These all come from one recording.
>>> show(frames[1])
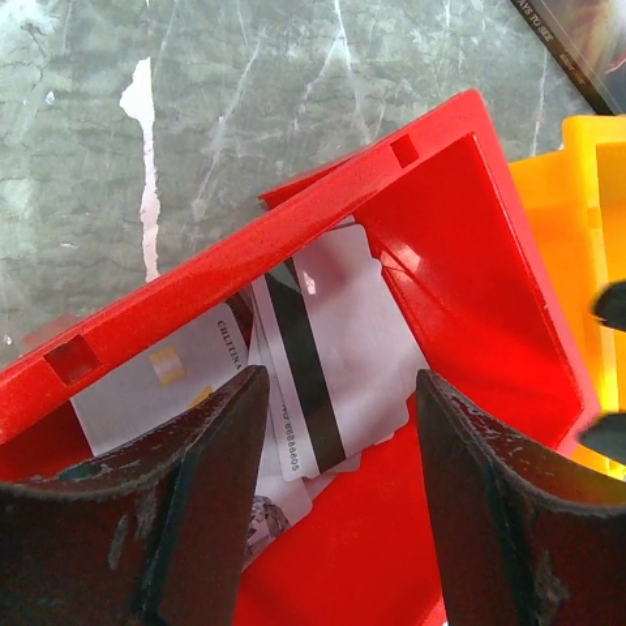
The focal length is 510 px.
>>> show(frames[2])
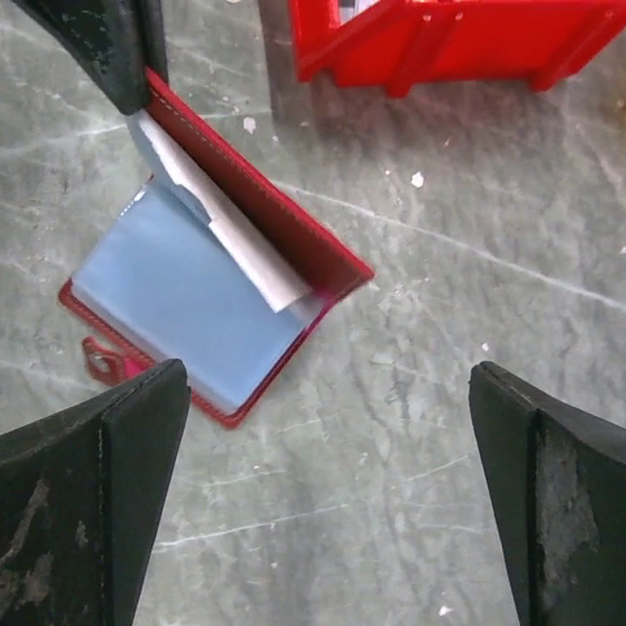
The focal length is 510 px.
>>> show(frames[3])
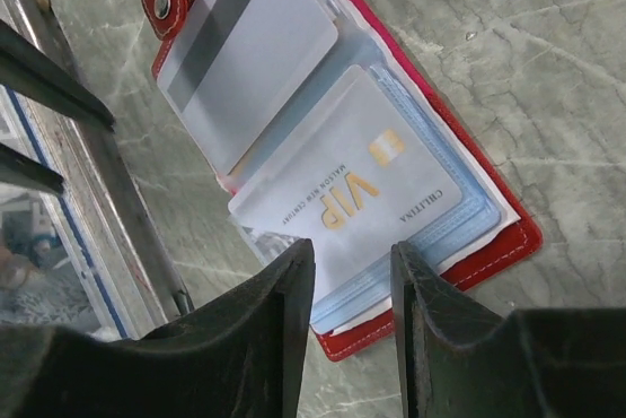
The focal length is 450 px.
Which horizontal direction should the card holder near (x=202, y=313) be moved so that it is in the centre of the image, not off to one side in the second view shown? right
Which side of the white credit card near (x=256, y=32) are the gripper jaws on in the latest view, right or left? right
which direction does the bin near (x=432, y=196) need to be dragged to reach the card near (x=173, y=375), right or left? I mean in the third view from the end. left
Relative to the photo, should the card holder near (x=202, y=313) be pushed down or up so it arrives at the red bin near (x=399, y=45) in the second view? up
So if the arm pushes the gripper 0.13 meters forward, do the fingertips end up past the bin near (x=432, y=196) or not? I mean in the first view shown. yes
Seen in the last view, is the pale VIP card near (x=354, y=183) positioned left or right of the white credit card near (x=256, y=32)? right
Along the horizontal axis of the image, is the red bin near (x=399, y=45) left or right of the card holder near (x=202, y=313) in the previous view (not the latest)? right
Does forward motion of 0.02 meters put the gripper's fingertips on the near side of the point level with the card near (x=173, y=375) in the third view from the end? no
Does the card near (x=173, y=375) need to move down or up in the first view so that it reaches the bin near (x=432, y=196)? up
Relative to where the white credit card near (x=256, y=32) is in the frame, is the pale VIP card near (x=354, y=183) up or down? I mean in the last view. down
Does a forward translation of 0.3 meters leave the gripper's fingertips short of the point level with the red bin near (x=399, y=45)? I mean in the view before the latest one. no
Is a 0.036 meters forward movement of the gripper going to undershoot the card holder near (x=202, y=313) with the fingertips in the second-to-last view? yes
